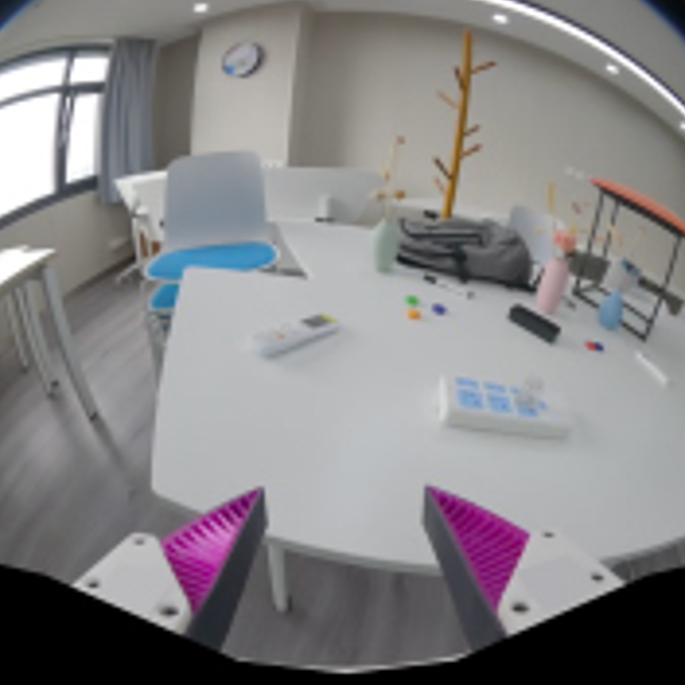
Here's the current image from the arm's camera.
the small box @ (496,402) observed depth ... 44.4 cm.
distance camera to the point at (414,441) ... 41.7 cm.
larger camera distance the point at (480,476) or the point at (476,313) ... The point at (476,313).
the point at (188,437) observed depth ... 38.6 cm.
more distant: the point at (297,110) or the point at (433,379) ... The point at (297,110).
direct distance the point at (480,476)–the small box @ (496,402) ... 11.9 cm.
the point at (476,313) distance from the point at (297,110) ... 260.7 cm.
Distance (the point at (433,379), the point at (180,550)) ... 48.8 cm.
